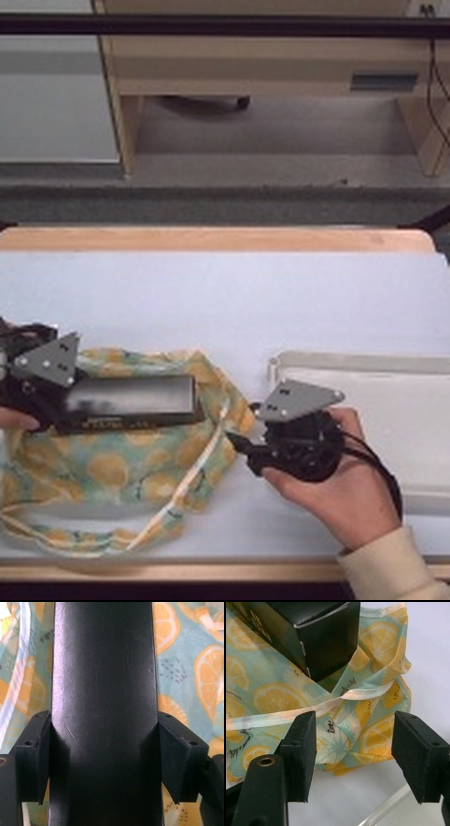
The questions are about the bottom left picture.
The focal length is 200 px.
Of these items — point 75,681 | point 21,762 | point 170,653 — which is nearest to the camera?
point 21,762

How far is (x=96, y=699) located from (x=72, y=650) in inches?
1.01

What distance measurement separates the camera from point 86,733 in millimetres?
85

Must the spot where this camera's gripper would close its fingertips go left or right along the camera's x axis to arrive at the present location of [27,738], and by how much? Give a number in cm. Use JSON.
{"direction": "left", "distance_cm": 2.2}

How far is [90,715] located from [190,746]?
3.9cm

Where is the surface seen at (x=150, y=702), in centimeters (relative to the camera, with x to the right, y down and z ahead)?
(1.7, -0.5, 9.3)

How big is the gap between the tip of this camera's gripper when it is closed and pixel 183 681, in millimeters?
58

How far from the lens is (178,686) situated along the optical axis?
0.13 meters

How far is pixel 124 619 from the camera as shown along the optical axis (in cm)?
9.9

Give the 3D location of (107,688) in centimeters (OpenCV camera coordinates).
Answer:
(-0.3, -1.1, 9.0)

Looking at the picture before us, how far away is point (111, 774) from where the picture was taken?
0.08m

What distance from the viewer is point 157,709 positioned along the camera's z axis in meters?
0.09

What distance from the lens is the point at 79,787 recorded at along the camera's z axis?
0.266 ft

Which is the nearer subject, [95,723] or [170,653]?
[95,723]

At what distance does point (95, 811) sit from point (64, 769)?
21mm

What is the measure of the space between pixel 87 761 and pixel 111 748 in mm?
11

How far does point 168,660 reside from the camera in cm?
11.9

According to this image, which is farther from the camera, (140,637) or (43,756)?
(140,637)

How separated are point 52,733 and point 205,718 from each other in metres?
0.10

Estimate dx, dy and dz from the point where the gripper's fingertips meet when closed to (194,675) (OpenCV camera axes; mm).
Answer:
(58, -31, 18)

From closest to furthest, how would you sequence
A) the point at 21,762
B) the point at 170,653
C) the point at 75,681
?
1. the point at 21,762
2. the point at 75,681
3. the point at 170,653

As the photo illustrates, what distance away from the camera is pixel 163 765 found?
3.49 inches

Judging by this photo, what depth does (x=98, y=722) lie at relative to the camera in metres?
0.09

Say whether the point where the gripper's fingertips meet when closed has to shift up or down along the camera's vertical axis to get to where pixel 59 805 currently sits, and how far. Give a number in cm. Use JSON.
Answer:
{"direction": "down", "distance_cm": 3.0}

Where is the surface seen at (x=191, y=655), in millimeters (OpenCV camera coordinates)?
(47, -35, 129)
